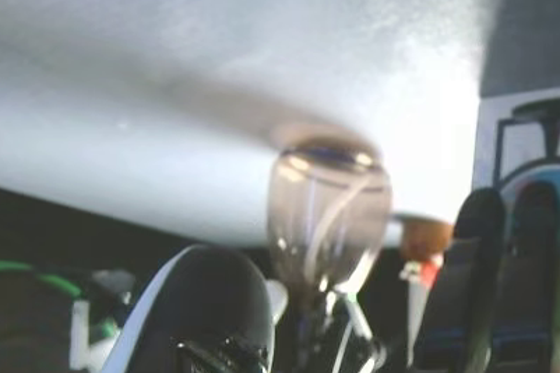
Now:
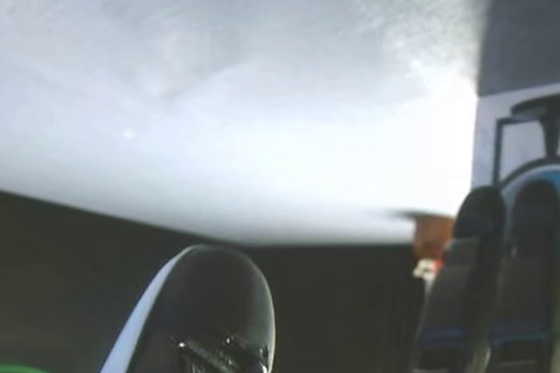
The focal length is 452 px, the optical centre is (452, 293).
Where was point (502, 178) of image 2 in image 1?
[502, 176]
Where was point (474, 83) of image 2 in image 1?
[477, 84]
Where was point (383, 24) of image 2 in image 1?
[396, 22]
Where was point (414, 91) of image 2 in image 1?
[418, 90]
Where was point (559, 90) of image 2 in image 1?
[559, 94]
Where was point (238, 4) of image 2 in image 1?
out of view
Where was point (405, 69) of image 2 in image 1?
[414, 67]
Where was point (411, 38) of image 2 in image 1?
[422, 37]
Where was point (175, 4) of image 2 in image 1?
out of view
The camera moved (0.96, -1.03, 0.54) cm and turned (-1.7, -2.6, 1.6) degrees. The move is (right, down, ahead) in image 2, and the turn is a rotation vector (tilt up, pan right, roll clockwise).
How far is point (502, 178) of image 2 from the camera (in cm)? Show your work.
Match in image 1: (502, 176)
Lens distortion: small
Without the rotation = (502, 176) rotated by (1.7, 2.6, -1.6) degrees = (520, 159)
Shift in y = 159 − 178 = -19 px
Pixels from centre = 159 − 293 = -134 px
Depth = (focal length × move down − pixels from centre × move ahead) ÷ shift = (452 × (-1.03) − (-134) × 0.54) ÷ (-19) = (-465.56 − (-72.36)) ÷ (-19) = -393.2 ÷ (-19) = 20.7 cm
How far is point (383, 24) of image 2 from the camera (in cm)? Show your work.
Match in image 1: (396, 22)
Lens distortion: small
Without the rotation = (396, 22) rotated by (1.7, 2.6, -1.6) degrees = (408, 6)
Shift in x = 408 − 383 = 25 px
Pixels from centre = 408 − 452 = -44 px
Depth = (focal length × move right − pixels from centre × move ahead) ÷ shift = (452 × 0.96 − (-44) × 0.54) ÷ 25 = (433.92 − (-23.76)) ÷ 25 = 457.68 ÷ 25 = 18.3 cm
